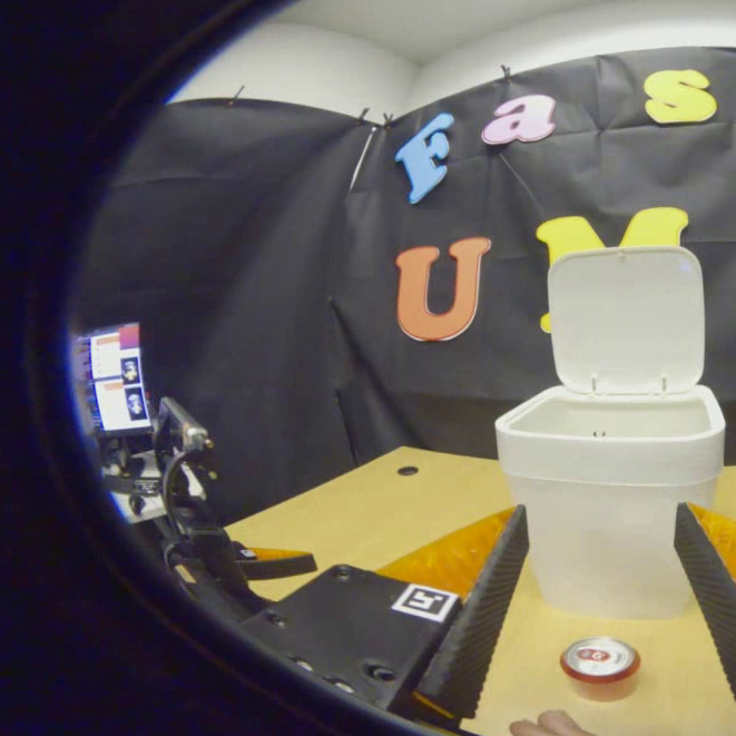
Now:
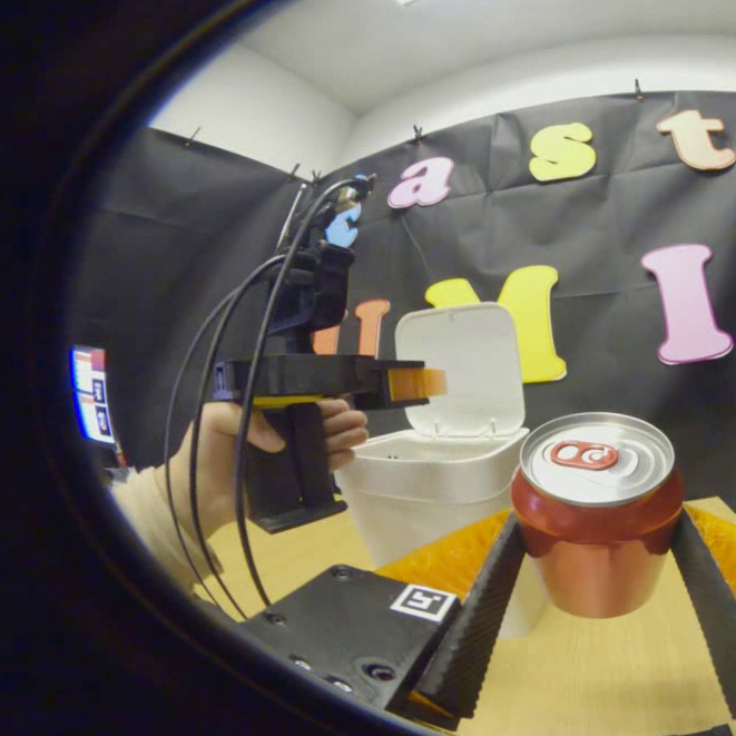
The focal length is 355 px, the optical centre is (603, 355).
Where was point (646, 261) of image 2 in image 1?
out of view
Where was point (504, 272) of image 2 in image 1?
[628, 211]
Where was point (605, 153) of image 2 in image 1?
[725, 101]
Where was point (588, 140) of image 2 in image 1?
[705, 88]
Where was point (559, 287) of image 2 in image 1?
[689, 231]
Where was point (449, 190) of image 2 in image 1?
[554, 128]
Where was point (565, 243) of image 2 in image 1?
[692, 186]
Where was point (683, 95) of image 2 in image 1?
out of view
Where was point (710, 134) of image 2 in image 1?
out of view
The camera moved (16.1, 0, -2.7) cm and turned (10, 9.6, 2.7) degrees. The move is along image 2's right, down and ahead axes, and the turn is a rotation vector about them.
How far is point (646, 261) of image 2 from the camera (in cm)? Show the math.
In image 1: out of view, so can't triangulate
Estimated depth ≈ 80.0 cm
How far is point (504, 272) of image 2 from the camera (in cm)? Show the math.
In image 1: (628, 211)
Lens distortion: too large to triangulate
Estimated depth ≈ 84.8 cm
